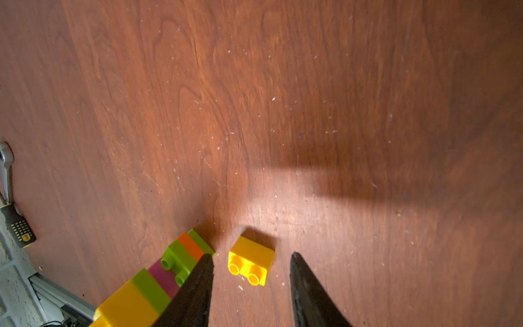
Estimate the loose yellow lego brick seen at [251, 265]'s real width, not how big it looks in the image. approx. 32 mm
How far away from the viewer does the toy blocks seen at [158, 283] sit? approx. 135 mm
